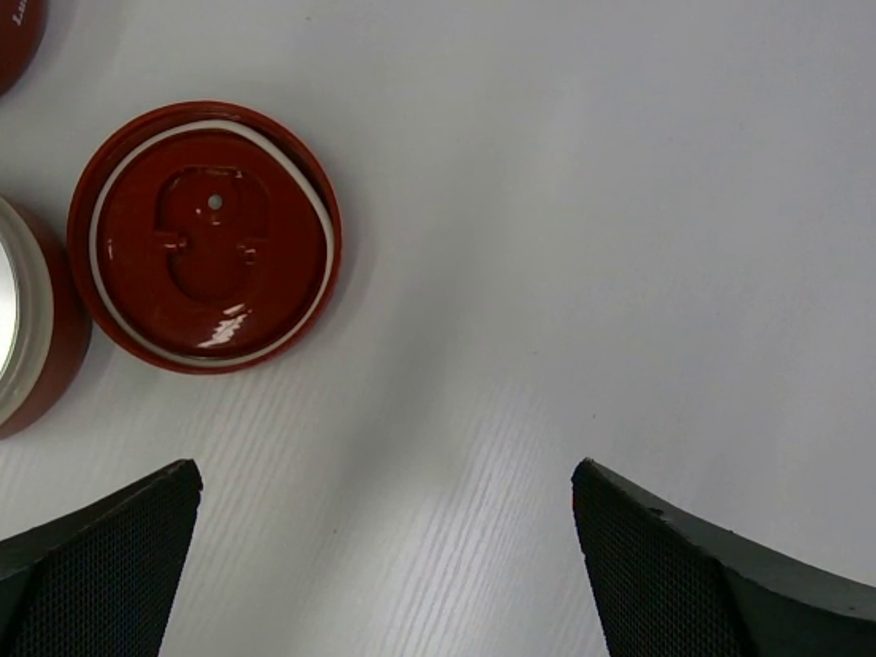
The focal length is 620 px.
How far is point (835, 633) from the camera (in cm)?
6.1
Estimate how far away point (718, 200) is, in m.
0.290
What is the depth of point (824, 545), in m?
0.292
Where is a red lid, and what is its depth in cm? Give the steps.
Position in the image: (203, 218)
Opposite edges: (69, 237), (340, 237)
Apparent size = 340 - 69 = 271 px
Real size: about 11.5 cm
Distance from the camera = focal length * real size / apparent size = 620 * 11.5 / 271 = 26.3 cm
